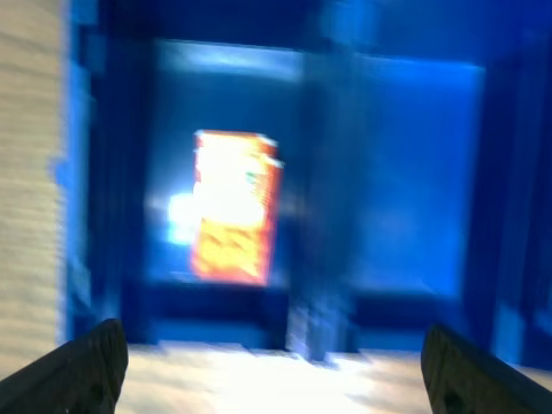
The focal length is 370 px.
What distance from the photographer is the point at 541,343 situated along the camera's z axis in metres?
0.163

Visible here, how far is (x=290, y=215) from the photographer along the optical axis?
210 millimetres

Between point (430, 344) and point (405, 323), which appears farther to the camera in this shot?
point (405, 323)

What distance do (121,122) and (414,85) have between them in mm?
159

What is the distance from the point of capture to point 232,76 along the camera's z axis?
205 millimetres

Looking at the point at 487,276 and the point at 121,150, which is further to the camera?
the point at 487,276

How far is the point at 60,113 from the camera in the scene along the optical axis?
20.4 cm

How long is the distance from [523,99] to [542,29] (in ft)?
0.100

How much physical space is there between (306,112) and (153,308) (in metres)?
0.131

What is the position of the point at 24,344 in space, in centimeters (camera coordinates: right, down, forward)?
(-14.6, 8.0, 21.1)

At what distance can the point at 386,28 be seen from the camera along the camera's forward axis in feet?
0.584

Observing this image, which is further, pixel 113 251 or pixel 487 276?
pixel 487 276

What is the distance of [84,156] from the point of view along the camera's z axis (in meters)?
0.125

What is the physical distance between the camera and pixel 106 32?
138mm

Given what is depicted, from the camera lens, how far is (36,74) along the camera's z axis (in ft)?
0.662

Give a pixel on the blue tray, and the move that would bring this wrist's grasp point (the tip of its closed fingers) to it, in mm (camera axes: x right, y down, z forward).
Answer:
[413, 173], offset (82, -56, 121)

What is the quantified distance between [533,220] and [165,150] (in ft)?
0.606

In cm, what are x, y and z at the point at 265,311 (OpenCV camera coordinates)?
(-0.6, 5.6, 20.0)
